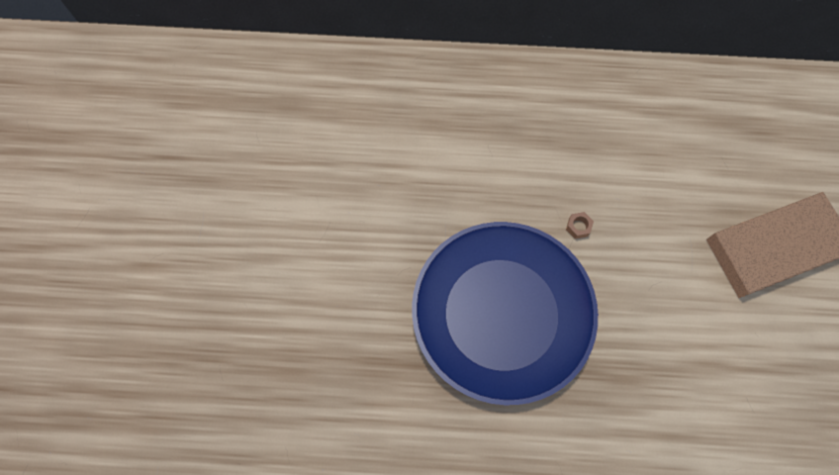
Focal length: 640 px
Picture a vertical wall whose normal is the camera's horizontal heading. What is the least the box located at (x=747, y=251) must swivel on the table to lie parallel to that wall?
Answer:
21 deg
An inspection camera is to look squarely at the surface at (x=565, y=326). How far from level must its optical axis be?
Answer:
64 deg
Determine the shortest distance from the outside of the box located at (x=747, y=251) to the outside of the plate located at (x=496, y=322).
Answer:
11.3 cm
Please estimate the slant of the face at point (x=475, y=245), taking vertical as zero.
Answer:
57 deg
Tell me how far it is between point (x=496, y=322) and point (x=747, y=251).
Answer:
21.1 cm
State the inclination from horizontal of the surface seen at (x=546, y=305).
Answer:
0 deg
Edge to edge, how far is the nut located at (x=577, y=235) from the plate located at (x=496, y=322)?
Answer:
2.0 cm
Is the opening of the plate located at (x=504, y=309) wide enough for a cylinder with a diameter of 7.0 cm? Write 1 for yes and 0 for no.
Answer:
1
